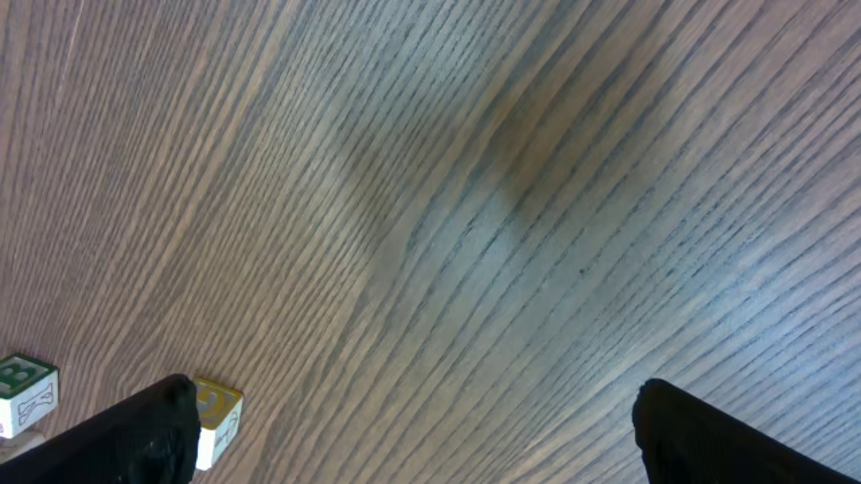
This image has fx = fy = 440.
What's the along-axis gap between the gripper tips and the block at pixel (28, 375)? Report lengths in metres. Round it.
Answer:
Estimated 0.13m.
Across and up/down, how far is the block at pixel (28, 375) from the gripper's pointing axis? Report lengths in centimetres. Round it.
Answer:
You'd move 24cm left and 11cm down.
